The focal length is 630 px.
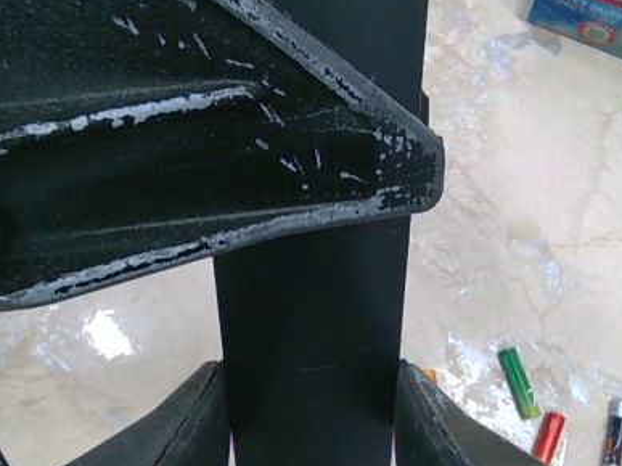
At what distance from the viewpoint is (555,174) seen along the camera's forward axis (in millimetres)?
415

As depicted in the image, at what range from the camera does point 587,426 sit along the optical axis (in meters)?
0.362

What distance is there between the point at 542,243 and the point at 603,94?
115 millimetres

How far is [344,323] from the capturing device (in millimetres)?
129

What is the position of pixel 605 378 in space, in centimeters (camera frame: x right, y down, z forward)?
(17.8, 8.8, 37.1)

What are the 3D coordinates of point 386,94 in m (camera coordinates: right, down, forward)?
(0.013, -0.023, 0.107)

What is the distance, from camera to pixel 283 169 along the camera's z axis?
102mm

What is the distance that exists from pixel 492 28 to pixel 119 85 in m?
0.410

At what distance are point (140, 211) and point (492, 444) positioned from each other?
6.5cm

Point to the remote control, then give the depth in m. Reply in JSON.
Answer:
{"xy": [311, 371], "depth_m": 0.132}

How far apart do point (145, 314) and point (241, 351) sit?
0.290 meters

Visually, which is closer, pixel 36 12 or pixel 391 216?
pixel 36 12

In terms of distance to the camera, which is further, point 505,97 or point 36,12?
point 505,97

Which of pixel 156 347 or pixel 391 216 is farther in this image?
pixel 156 347

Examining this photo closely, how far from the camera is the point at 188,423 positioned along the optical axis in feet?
0.330

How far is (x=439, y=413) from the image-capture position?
0.104 m

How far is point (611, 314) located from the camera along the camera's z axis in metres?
0.383

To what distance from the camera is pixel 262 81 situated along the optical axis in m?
0.095
